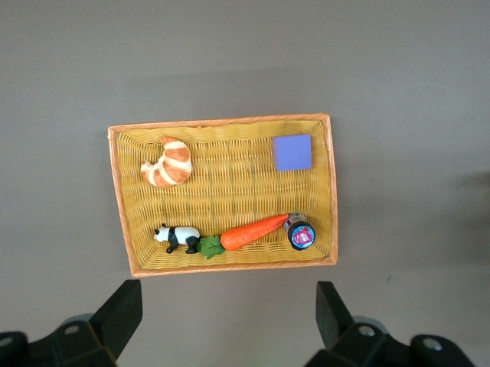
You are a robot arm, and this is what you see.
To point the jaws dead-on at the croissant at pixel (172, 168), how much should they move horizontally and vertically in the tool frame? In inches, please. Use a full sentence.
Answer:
Aligning the claw with the croissant at pixel (172, 168) in the end effector's frame takes 5.0 inches left and 2.4 inches up.
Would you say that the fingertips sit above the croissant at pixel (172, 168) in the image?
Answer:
No.
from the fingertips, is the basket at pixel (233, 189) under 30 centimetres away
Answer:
no
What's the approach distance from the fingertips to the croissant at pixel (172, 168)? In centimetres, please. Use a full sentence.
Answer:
The forward offset of the croissant at pixel (172, 168) from the gripper's fingertips along the tool axis is 38.7 centimetres.
